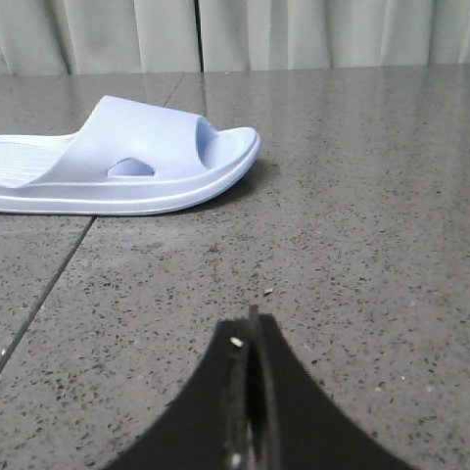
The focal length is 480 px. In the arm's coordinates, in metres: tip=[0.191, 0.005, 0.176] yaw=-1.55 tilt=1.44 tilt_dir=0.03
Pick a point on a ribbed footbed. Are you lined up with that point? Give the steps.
Ribbed footbed: pixel (4, 164)
Going straight down, the gripper lands: below the image
Error right in the image: about -0.178 m
Error up in the image: about 0.243 m
Image right, in the arm's axes = (cos(yaw), sin(yaw)) = (cos(-1.55), sin(-1.55)) = (0.021, -1.000)
Image up, in the arm's axes = (-sin(yaw), cos(yaw)) = (1.000, 0.021)
Move = error right * image right + error up * image up = -0.178 * (0.021, -1.000) + 0.243 * (1.000, 0.021) = (0.239, 0.183) m
Goal = tip + move = (0.191, 0.005) + (0.239, 0.183) = (0.430, 0.188) m
Distance to move = sqrt(0.239^2 + 0.183^2) = 0.301 m
Lined up (within 0.02 m)? 0.301 >= 0.02, so no
